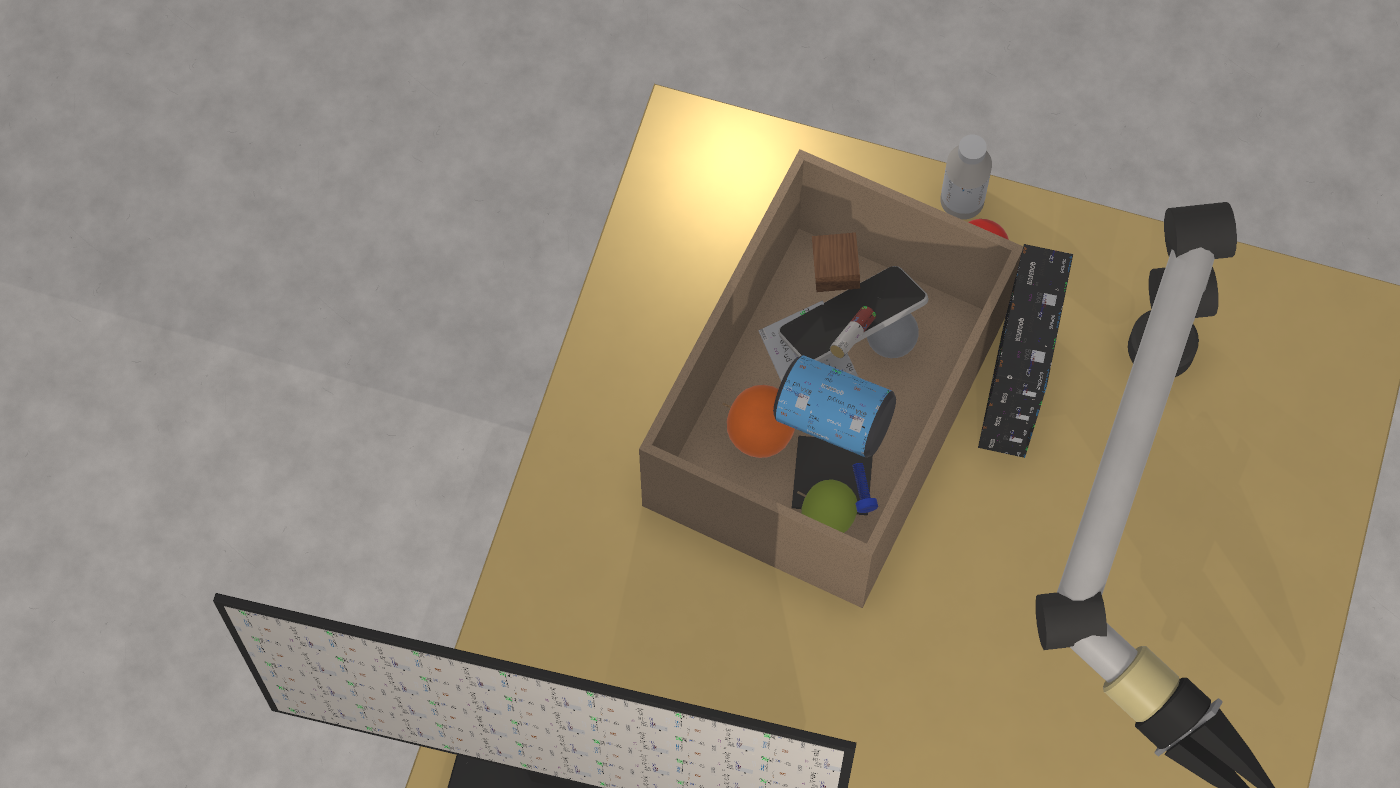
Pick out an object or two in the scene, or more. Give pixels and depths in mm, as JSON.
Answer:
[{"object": "box", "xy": [1025, 350], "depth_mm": 2784}, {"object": "can", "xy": [834, 406], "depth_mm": 2808}]

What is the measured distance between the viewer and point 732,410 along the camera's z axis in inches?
114.71

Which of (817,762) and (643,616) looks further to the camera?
(643,616)

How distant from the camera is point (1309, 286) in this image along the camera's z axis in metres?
3.036

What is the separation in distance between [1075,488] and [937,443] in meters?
0.168

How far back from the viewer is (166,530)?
3762 mm

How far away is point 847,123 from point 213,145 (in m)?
0.922

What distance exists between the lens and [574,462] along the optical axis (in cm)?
295.8

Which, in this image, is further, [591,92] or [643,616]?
[591,92]

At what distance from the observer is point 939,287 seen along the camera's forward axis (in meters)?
3.025

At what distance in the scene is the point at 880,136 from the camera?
3991mm

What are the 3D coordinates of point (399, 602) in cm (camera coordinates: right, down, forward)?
(-40.8, 28.3, 372.3)

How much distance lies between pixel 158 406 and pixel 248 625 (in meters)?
1.412

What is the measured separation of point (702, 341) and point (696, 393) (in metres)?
0.090

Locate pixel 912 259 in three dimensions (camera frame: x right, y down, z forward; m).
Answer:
(0.232, -0.147, 2.995)

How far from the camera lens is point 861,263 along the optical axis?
304.4 centimetres

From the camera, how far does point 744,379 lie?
299.1cm

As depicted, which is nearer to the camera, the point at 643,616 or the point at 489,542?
the point at 643,616
